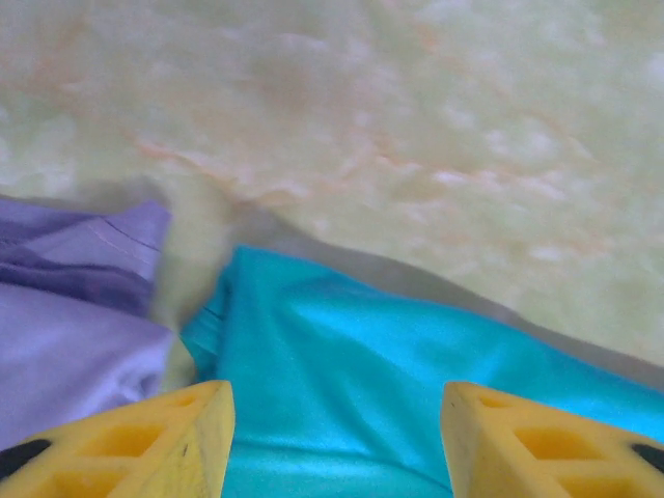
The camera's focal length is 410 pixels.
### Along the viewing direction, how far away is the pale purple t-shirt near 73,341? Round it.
Maybe 14cm.

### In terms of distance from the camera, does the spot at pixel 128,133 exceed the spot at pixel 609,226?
No.

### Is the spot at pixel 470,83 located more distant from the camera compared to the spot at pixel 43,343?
Yes.

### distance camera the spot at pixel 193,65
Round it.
I'd estimate 17cm.

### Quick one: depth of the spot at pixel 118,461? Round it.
It's roughly 6cm from the lens.

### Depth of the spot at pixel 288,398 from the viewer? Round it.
16cm, roughly.

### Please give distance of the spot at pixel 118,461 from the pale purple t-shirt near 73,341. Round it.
My estimate is 9cm.

